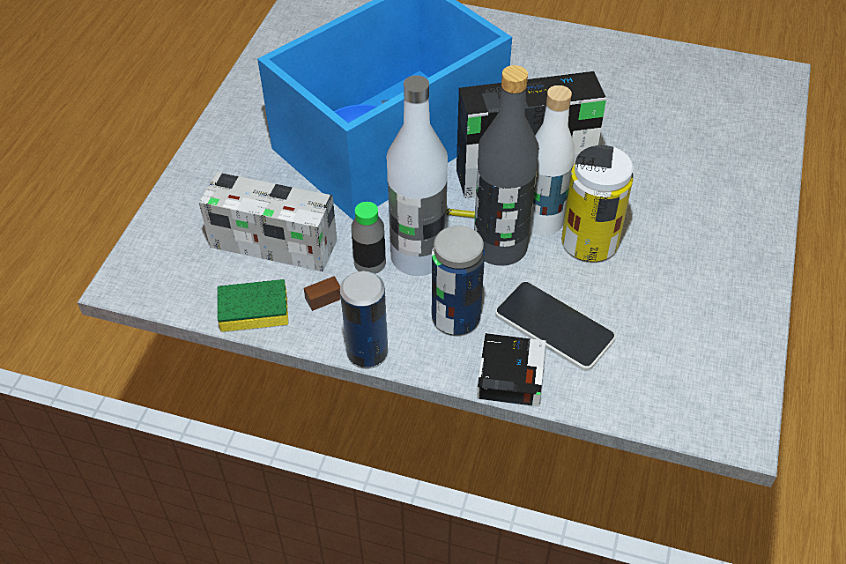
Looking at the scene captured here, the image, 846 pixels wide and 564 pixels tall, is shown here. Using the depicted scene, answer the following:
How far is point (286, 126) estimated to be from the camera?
1437 mm

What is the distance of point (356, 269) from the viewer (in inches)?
53.95

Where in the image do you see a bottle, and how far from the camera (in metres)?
(507,175), 1.241 metres

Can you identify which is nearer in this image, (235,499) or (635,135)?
(235,499)

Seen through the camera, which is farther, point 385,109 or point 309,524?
point 385,109

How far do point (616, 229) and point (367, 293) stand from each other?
14.61 inches

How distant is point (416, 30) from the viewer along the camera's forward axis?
1570mm

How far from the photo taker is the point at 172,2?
3041 mm

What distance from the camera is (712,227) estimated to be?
141.8 cm

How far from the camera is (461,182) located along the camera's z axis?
146.3 centimetres

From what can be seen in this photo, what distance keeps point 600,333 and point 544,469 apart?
799mm

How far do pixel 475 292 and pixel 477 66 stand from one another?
0.358 meters

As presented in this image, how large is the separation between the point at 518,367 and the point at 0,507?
60.0 cm

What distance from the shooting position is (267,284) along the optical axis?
51.93 inches

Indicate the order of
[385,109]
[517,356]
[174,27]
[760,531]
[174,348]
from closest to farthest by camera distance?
[517,356]
[385,109]
[760,531]
[174,348]
[174,27]

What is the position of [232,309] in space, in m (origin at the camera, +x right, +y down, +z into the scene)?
(-0.246, 0.036, 1.292)

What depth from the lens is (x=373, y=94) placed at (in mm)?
1592

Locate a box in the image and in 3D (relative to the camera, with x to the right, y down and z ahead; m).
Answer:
(269,221), at (-0.202, -0.079, 1.317)

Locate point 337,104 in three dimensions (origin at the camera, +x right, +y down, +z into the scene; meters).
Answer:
(-0.132, -0.275, 1.549)
